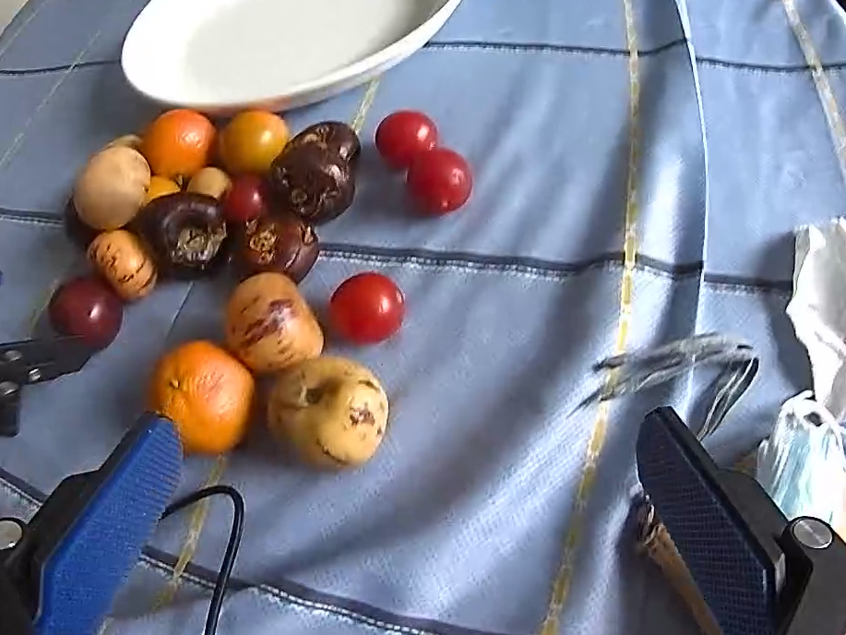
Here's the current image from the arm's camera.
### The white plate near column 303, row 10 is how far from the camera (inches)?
15.6 in.

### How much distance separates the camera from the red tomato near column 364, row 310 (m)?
0.231 m.

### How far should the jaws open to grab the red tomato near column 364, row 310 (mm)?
31 mm.

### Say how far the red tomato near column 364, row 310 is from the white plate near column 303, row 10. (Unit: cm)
27.2 cm.

